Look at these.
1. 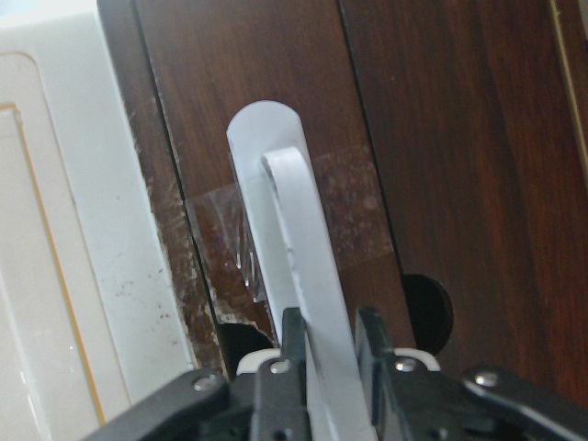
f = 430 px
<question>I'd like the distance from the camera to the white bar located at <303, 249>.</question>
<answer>14.2 centimetres.</answer>
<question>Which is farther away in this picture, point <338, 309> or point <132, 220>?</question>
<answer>Point <132, 220>.</answer>
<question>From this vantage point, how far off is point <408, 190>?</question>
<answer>18.3 centimetres.</answer>
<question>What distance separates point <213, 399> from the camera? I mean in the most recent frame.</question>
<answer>9.6 centimetres.</answer>
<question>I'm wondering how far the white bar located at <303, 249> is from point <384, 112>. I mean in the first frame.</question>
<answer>7.5 centimetres.</answer>
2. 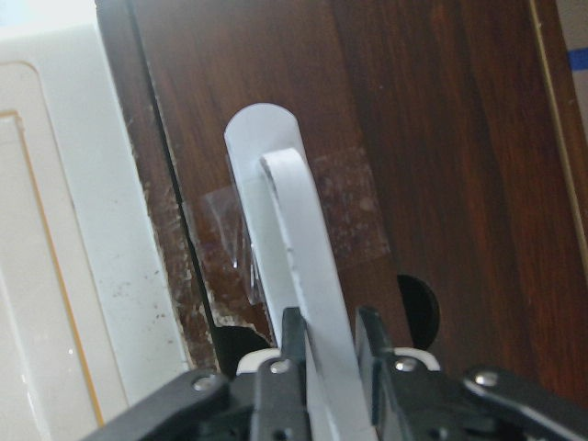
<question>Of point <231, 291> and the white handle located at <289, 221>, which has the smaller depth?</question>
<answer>The white handle located at <289, 221>.</answer>
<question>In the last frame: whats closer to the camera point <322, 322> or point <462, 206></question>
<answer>Point <322, 322>.</answer>
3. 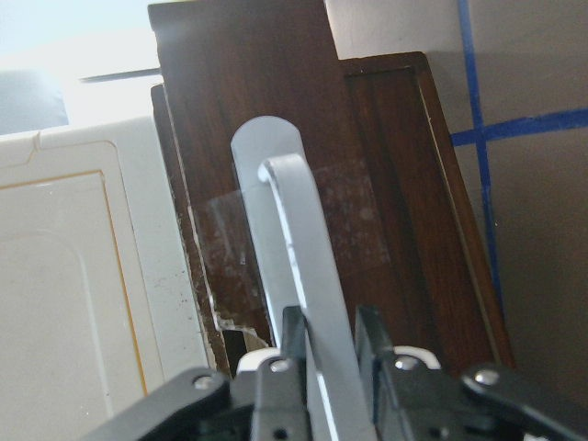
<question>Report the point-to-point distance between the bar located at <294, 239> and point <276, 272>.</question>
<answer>2.6 centimetres.</answer>
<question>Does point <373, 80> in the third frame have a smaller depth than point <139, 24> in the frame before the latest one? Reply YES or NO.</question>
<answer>NO.</answer>
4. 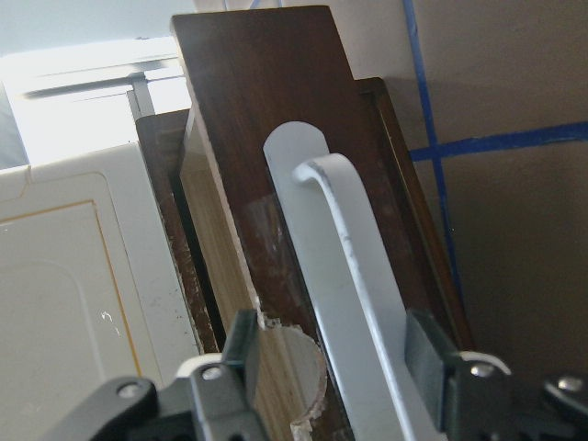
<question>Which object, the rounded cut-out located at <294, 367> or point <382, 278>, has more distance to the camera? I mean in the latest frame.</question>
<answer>The rounded cut-out located at <294, 367>.</answer>
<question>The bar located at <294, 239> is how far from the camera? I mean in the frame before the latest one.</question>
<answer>14.5 centimetres.</answer>
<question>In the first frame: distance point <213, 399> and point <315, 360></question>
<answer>5.2 centimetres.</answer>
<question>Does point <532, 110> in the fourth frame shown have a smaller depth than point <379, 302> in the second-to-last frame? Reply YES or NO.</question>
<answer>NO.</answer>
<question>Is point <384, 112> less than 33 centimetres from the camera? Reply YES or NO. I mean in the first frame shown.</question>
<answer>YES.</answer>
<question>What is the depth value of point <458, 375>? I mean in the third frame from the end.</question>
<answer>19.7 centimetres.</answer>
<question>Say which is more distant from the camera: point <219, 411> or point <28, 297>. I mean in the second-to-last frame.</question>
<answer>Point <28, 297>.</answer>
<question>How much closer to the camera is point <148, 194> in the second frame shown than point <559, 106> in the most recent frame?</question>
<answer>5.9 centimetres.</answer>
